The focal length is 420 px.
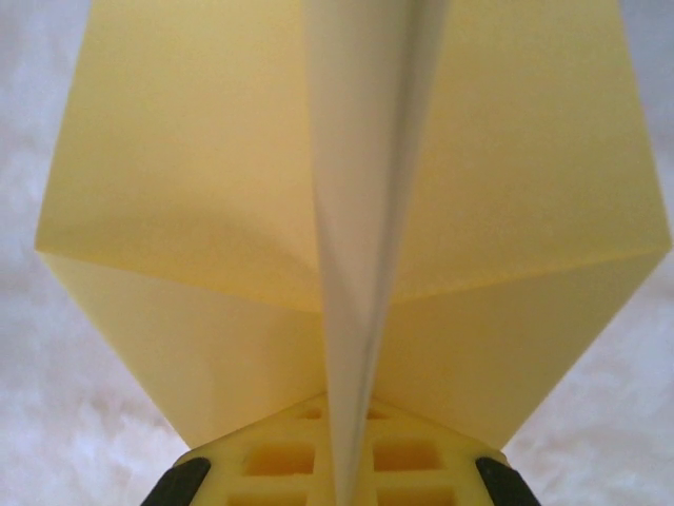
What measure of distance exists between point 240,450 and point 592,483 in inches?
7.41

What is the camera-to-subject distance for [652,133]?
16.0 centimetres

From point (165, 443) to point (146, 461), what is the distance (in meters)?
0.016

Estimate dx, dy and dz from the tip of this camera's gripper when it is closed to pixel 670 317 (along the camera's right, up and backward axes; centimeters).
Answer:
(13.7, 1.0, -7.6)

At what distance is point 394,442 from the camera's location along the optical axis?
71mm

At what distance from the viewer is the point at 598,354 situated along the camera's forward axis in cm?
17.5

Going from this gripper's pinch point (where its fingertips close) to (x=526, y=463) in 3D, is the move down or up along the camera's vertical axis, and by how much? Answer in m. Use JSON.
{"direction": "down", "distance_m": 0.058}

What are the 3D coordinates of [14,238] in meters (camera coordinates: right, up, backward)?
(-0.158, 0.009, -0.201)

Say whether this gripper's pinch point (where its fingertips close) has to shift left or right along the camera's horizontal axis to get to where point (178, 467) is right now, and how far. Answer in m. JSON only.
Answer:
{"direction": "left", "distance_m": 0.024}

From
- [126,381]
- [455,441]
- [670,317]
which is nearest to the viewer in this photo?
[455,441]

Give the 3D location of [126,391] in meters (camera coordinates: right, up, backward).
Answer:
(-0.105, -0.067, -0.206)

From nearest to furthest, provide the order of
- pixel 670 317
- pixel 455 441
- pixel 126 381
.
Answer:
pixel 455 441 → pixel 670 317 → pixel 126 381

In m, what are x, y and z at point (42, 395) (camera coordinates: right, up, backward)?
(-0.153, -0.072, -0.212)

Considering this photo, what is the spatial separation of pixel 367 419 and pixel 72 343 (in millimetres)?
189

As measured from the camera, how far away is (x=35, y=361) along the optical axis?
21.0 centimetres

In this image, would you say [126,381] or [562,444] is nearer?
[562,444]

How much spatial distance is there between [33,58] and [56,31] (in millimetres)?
17

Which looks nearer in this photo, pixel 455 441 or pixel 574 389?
pixel 455 441

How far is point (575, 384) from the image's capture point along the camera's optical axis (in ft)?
0.584

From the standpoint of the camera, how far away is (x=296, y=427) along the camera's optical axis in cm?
7.4

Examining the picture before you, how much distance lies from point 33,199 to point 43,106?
44 mm

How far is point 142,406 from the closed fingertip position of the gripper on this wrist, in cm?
15.5

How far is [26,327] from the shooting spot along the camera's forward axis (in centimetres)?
20.7

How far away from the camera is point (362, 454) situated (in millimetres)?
66

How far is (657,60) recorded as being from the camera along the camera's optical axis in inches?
6.12
